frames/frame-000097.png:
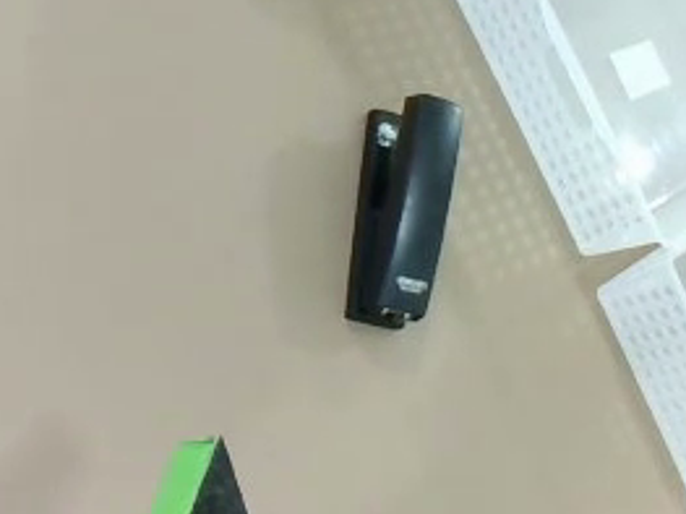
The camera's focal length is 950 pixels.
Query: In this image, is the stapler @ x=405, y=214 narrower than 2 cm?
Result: No.
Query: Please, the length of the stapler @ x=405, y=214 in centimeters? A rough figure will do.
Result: 12
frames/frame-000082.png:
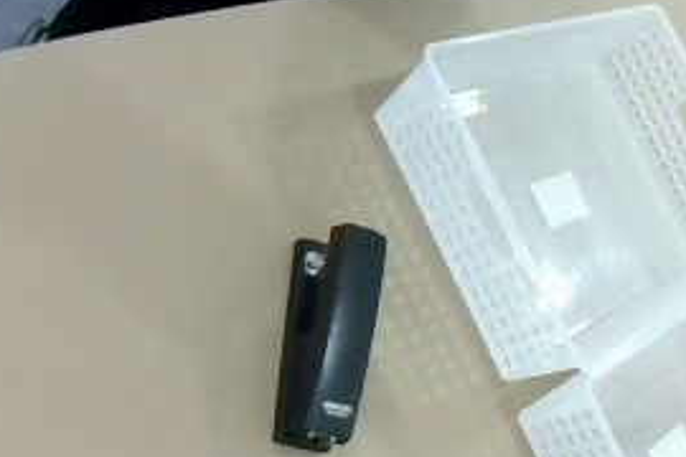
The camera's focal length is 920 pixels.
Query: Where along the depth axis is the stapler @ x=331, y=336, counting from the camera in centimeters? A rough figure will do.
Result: 46
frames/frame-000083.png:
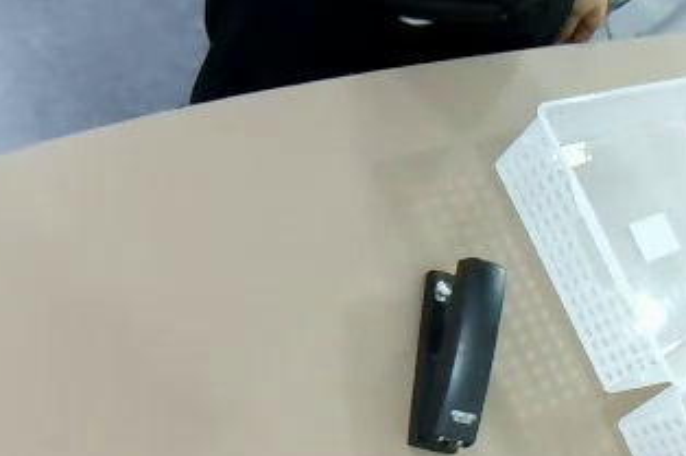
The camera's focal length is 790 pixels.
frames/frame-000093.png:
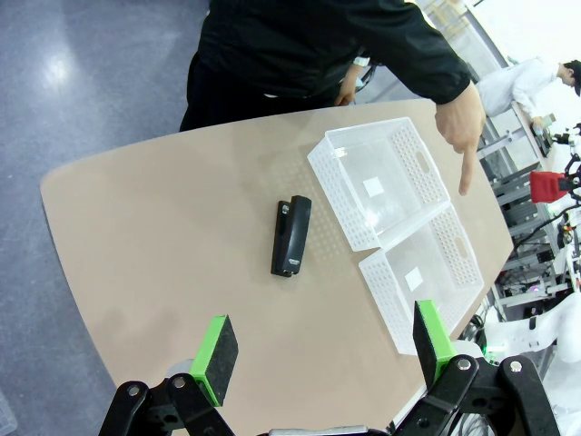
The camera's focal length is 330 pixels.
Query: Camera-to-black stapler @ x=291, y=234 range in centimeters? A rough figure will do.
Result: 46
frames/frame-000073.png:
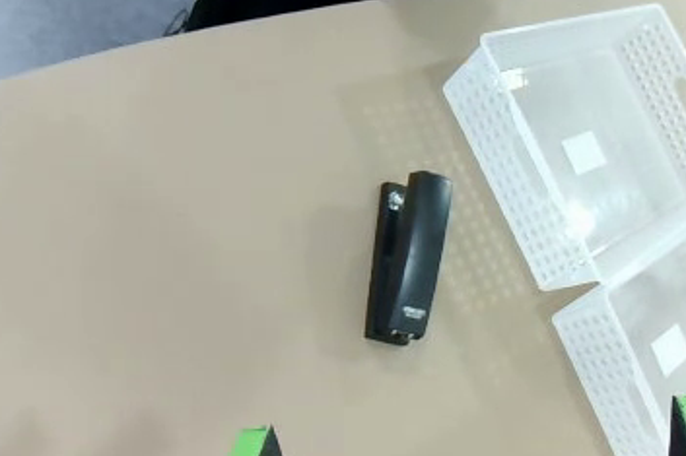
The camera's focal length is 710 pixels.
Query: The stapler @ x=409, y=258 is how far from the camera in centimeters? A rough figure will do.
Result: 46
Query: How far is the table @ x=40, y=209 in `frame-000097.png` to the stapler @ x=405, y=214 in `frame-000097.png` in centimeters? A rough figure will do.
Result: 17
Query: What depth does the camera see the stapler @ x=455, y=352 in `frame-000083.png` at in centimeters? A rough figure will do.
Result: 46
